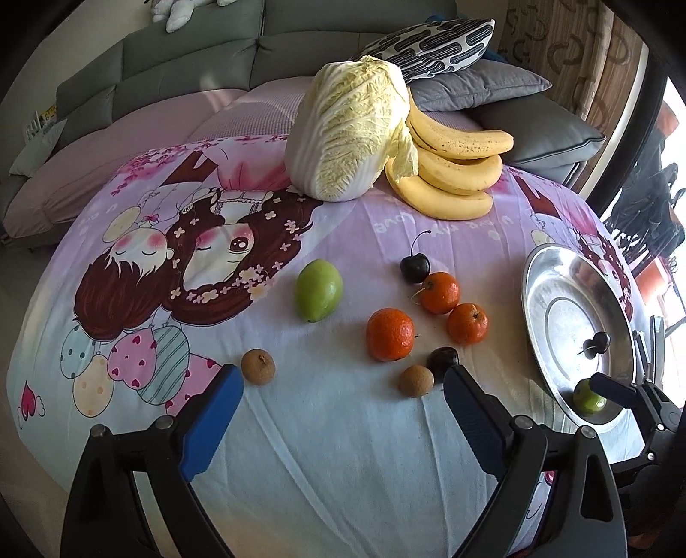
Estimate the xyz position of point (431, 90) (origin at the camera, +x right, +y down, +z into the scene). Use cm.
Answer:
(19.9, -45.6, 43.1)

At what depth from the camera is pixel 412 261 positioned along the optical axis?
0.23 metres

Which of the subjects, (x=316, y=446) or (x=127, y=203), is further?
(x=127, y=203)

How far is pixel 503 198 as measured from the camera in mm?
340

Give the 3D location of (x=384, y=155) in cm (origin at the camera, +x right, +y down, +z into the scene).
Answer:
(4.2, -13.8, 23.2)

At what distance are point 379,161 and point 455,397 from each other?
0.22m

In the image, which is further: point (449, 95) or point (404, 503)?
point (449, 95)

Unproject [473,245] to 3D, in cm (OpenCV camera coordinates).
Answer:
(15.2, -5.7, 27.4)

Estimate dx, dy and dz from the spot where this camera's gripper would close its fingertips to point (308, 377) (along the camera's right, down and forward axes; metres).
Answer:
(-0.025, 0.027, 0.061)

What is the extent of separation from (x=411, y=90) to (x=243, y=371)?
626mm

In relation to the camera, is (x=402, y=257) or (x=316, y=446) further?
(x=402, y=257)

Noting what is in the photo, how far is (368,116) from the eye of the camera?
0.610 ft

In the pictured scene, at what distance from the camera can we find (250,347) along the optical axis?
20.1 cm

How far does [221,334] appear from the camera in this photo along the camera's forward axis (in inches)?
8.04

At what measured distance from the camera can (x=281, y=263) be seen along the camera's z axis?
245 millimetres

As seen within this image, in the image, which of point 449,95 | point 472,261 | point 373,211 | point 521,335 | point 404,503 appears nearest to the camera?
point 404,503

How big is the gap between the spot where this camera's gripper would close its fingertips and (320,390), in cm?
6.8

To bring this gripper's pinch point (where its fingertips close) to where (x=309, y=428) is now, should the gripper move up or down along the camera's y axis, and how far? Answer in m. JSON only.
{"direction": "down", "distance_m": 0.060}

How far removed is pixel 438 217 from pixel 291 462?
11.64 inches

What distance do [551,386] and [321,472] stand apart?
198mm

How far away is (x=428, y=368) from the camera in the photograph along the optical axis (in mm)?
185

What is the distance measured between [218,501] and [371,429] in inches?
5.11

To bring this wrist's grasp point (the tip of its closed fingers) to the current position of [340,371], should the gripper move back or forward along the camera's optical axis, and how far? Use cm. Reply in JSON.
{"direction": "forward", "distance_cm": 6.5}

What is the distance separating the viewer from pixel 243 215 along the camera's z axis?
276 mm

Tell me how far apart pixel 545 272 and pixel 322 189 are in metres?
0.29

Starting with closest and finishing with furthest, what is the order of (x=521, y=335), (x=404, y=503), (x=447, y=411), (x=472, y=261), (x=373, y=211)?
(x=404, y=503) < (x=447, y=411) < (x=521, y=335) < (x=472, y=261) < (x=373, y=211)

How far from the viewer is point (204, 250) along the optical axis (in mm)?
248
